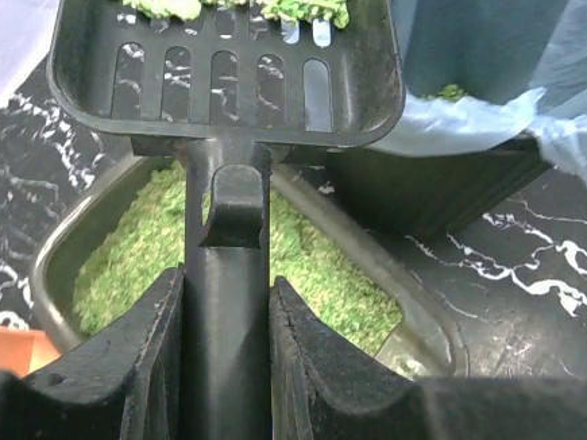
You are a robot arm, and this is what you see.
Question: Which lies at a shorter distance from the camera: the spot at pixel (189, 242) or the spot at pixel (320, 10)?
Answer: The spot at pixel (189, 242).

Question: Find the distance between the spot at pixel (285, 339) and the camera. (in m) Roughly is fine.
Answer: 0.10 m.

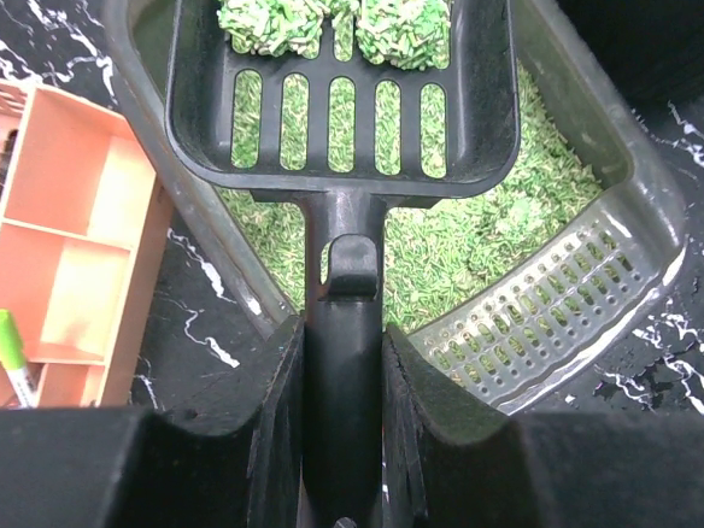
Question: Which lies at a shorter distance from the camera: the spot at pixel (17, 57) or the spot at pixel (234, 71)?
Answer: The spot at pixel (234, 71).

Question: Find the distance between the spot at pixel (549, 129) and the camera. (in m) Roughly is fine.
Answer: 0.34 m.

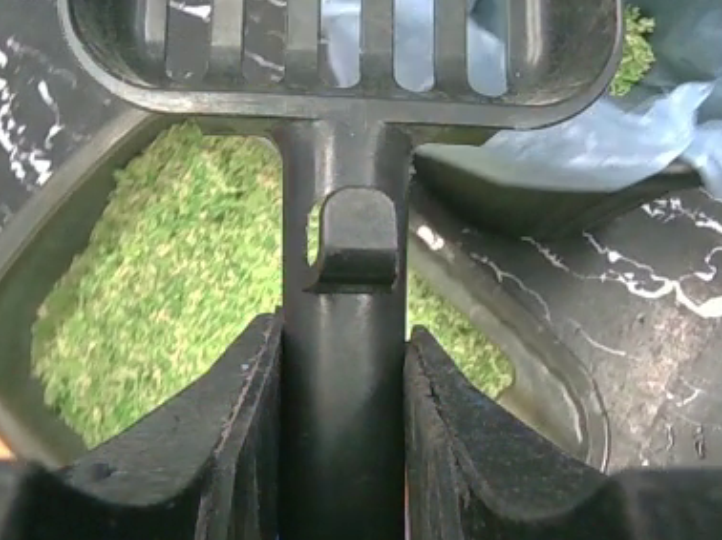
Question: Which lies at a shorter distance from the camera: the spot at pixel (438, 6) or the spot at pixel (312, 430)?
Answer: The spot at pixel (312, 430).

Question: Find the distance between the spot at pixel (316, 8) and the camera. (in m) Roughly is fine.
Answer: 0.15 m.

